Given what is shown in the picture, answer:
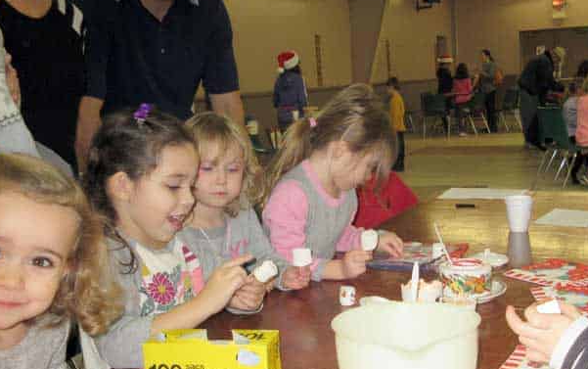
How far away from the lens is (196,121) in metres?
1.81

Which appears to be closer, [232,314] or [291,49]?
[232,314]

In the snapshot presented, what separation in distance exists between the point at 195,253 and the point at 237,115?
2.72 feet

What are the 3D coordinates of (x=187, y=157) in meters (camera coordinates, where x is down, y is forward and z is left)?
(-0.06, 1.54, 0.24)

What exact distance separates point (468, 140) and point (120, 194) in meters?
10.6

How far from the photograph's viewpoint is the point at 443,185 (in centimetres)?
671

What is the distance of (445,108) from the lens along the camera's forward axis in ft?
39.7

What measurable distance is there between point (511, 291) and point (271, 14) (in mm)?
8892

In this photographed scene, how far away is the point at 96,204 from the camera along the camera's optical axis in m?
1.53

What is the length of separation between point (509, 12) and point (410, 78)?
3.58m

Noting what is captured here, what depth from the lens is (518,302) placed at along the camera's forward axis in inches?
49.6

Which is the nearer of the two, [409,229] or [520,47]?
[409,229]

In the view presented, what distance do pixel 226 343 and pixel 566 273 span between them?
86cm

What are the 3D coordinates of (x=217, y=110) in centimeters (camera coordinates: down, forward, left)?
(-27, 238, 27)

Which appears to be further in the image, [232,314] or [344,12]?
[344,12]

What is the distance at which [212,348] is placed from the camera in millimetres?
948

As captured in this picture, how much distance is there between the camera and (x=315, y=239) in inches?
81.7

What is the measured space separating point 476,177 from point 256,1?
427cm

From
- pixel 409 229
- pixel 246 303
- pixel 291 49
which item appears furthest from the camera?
pixel 291 49

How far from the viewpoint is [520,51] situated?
1546 cm

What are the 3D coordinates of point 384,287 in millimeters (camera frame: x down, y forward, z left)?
(228, 1449, -203)

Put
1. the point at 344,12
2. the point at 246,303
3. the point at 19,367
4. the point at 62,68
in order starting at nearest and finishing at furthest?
the point at 19,367, the point at 246,303, the point at 62,68, the point at 344,12

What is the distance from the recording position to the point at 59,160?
1.63 meters
